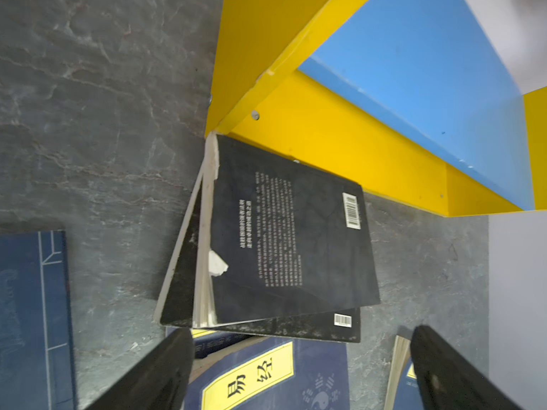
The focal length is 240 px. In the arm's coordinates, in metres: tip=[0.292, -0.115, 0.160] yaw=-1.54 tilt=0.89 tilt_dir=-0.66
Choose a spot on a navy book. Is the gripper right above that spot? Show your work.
Navy book: pixel (11, 332)
Spot straight below the gripper: (218, 307)
Error right in the picture ≈ -0.099 m
Error up in the picture ≈ -0.009 m
Picture right, in the arm's axes = (cos(yaw), sin(yaw)) = (cos(-1.54), sin(-1.54)) = (0.031, -1.000)
Picture up, in the arm's axes = (-sin(yaw), cos(yaw)) = (1.000, 0.031)
Move = error right × picture right + error up × picture up = -0.099 × (0.031, -1.000) + (-0.009) × (1.000, 0.031) = (-0.012, 0.099) m
Goal = tip + move = (0.292, -0.115) + (-0.012, 0.099) = (0.280, -0.016) m
Length of the move = √((-0.012)² + 0.099²) = 0.100 m
Lined up (within 0.02 m)? 0.100 ≥ 0.02, so no
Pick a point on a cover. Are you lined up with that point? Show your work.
Cover: pixel (289, 233)
Spot straight below the gripper: (218, 307)
Error right in the picture ≈ 0.074 m
Error up in the picture ≈ 0.049 m
Picture right, in the arm's axes = (cos(yaw), sin(yaw)) = (cos(-1.54), sin(-1.54)) = (0.031, -1.000)
Picture up, in the arm's axes = (-sin(yaw), cos(yaw)) = (1.000, 0.031)
Move = error right × picture right + error up × picture up = 0.074 × (0.031, -1.000) + 0.049 × (1.000, 0.031) = (0.051, -0.072) m
Goal = tip + move = (0.292, -0.115) + (0.051, -0.072) = (0.343, -0.187) m
Length of the move = √(0.051² + (-0.072)²) = 0.088 m
Lined up (within 0.02 m)? 0.088 ≥ 0.02, so no
